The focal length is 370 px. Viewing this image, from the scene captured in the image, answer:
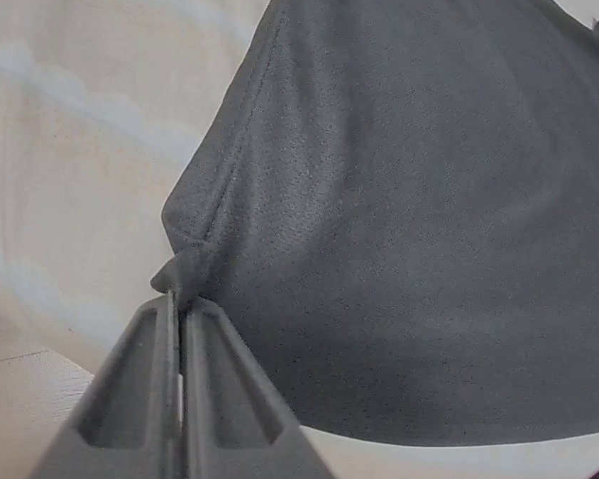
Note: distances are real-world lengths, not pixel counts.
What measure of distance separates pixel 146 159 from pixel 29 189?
0.153 feet

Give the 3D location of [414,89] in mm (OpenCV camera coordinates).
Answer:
(63, -73, 183)

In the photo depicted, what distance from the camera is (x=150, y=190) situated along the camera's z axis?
0.420 ft

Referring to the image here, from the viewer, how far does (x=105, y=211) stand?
0.394 ft

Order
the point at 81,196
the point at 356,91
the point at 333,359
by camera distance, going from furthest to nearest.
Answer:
the point at 356,91 > the point at 333,359 > the point at 81,196

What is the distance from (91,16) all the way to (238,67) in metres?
0.077

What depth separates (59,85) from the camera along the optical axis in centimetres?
11.9

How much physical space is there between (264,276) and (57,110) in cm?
10.3

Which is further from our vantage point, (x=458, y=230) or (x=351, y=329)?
(x=458, y=230)

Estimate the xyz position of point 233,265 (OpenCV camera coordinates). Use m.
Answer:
(-0.022, 0.009, 0.125)

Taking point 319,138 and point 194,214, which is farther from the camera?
point 319,138

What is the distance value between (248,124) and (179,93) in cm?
3.4

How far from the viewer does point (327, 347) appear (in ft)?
0.453

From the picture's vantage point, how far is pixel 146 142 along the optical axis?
5.13 inches

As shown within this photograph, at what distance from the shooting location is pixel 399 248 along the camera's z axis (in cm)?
15.2

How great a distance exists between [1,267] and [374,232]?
0.462 ft

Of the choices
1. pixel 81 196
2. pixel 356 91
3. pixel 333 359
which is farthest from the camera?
pixel 356 91

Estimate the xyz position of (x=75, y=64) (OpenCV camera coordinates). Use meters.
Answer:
(-0.094, -0.071, 0.123)

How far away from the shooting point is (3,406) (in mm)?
417

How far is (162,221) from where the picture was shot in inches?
4.94

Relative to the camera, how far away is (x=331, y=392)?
136 mm

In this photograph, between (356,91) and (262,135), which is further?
(356,91)

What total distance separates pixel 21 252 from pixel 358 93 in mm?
157
